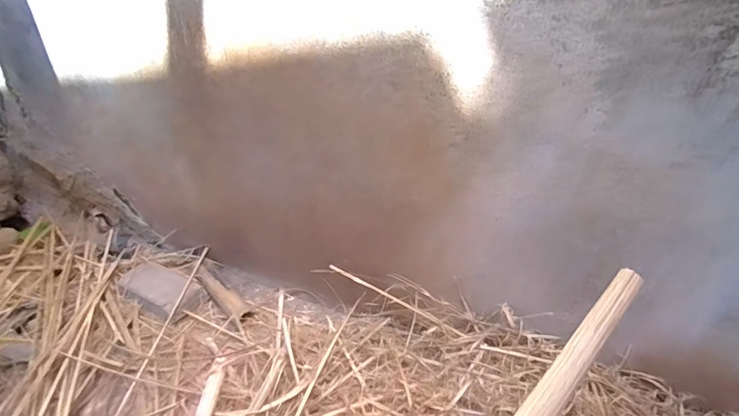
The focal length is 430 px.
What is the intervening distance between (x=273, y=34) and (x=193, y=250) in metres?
0.688

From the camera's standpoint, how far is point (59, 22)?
0.989 meters

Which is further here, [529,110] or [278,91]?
[278,91]

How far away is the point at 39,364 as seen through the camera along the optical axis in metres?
0.920

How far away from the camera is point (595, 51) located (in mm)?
557

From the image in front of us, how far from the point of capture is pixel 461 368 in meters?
0.860

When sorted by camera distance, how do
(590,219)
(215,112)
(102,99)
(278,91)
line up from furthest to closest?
(102,99) > (215,112) > (278,91) > (590,219)

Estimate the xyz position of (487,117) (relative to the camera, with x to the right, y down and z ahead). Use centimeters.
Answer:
(18.5, -14.3, 67.0)

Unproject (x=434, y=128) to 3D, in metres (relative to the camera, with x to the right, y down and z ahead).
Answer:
(0.109, -0.134, 0.719)

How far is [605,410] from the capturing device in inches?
30.61

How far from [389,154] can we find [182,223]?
71.8 centimetres

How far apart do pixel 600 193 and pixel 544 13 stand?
0.288m

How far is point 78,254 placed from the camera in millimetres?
1214

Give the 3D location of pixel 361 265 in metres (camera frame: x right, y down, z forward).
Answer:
(-0.018, 0.130, 0.973)

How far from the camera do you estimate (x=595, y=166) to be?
0.646 meters

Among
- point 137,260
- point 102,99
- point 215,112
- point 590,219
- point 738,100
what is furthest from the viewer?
point 137,260

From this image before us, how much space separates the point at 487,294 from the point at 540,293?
4.50 inches

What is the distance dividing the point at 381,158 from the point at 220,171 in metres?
0.445

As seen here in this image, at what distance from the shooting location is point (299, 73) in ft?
2.507

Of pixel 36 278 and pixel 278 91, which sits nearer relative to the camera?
pixel 278 91

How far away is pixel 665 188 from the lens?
2.052 ft

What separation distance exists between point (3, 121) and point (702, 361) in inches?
70.66

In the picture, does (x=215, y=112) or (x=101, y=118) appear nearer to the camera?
(x=215, y=112)
